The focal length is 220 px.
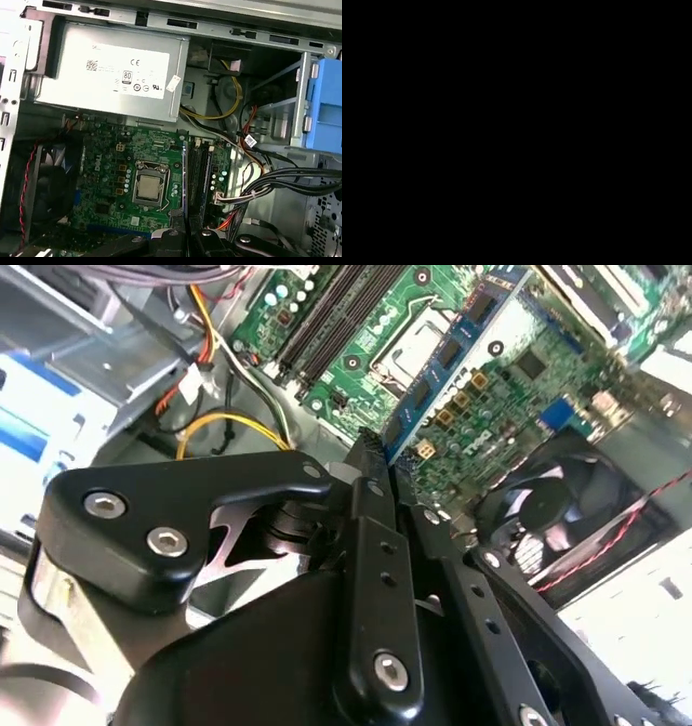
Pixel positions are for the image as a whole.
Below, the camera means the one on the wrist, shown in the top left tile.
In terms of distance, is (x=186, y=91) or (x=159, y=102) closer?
(x=159, y=102)

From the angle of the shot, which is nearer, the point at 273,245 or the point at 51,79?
the point at 273,245

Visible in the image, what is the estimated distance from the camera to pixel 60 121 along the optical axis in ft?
0.95

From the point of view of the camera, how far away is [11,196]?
0.656 ft

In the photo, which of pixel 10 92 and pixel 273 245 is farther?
pixel 10 92

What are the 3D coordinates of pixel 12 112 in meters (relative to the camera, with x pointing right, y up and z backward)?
(-0.137, 0.014, -0.191)

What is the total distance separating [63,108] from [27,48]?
96 mm

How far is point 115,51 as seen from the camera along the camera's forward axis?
0.20m

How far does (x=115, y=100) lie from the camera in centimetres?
20.5

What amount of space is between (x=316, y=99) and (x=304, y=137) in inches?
1.39

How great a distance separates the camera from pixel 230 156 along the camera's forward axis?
1.130 ft

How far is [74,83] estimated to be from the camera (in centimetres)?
20.5

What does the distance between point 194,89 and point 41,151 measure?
23.4cm

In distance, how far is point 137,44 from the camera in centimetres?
20.5

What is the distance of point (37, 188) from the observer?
0.21m

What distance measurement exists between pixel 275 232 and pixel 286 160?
12.6 cm

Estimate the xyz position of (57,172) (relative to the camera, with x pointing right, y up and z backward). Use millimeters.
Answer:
(-126, -48, -245)
